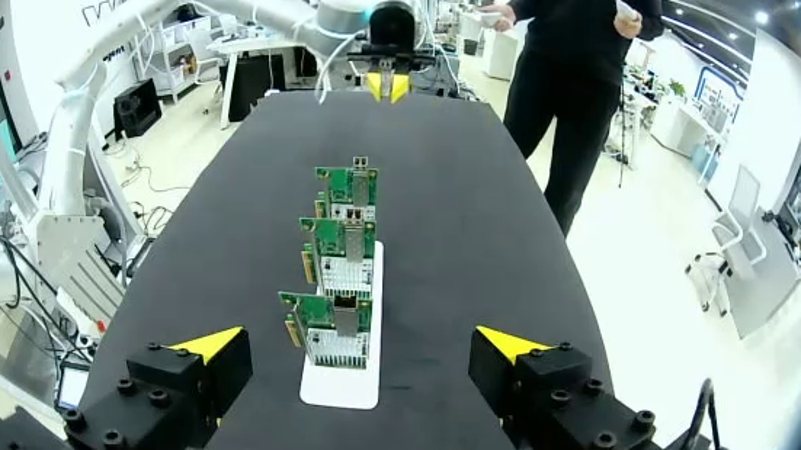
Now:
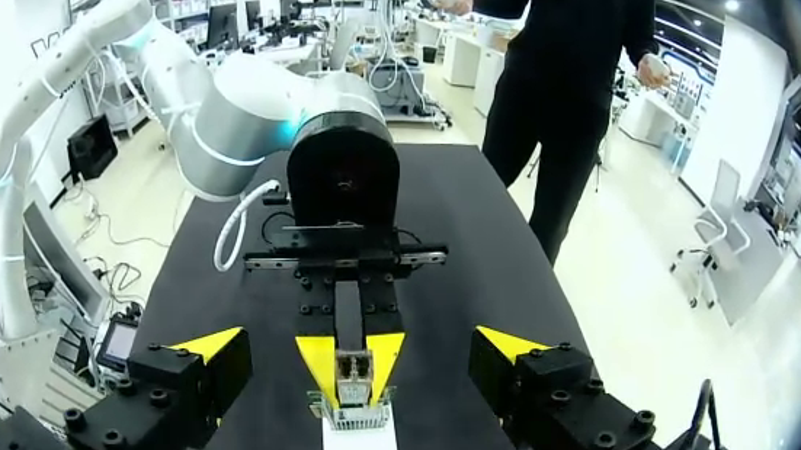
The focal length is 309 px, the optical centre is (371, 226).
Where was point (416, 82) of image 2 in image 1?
[452, 66]
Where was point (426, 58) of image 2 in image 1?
[467, 50]
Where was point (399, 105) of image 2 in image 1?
[435, 87]
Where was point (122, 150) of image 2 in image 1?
[166, 113]
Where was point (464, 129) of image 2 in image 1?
hidden
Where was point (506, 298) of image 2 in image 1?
[498, 200]
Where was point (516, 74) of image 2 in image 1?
[534, 52]
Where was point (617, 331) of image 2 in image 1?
[625, 317]
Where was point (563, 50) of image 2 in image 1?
[573, 29]
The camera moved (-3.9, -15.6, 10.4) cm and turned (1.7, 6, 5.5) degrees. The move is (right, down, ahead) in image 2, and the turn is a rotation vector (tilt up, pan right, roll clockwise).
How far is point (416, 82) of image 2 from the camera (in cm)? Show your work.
Same point in image 1: (452, 66)
Lens distortion: too large to triangulate
Depth ~ 230.2 cm
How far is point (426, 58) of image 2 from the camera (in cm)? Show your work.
Same point in image 1: (467, 50)
Lens distortion: too large to triangulate
Depth ~ 450.2 cm
